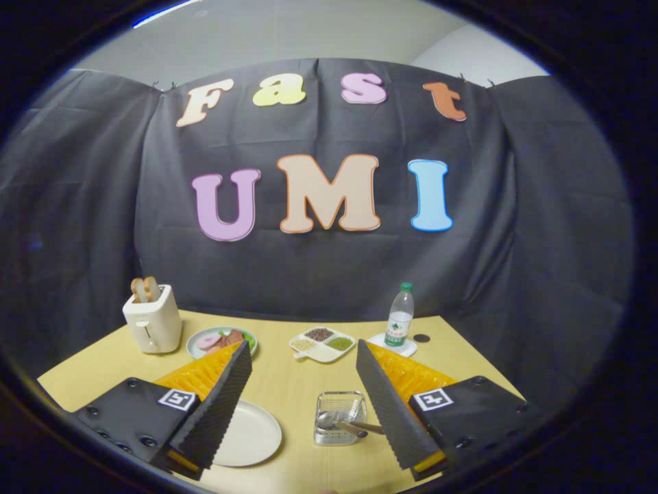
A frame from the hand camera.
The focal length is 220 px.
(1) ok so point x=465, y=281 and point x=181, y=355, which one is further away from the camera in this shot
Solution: Point x=465, y=281.
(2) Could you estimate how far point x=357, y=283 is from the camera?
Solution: 32.3 inches.
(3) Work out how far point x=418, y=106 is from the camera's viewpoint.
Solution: 27.8 inches.
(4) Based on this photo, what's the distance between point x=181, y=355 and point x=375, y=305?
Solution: 28.0 inches.
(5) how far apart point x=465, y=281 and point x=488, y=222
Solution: 11.8 inches.
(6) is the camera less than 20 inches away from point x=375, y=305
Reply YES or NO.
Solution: NO.
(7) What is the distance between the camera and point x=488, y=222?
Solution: 30.0 inches.
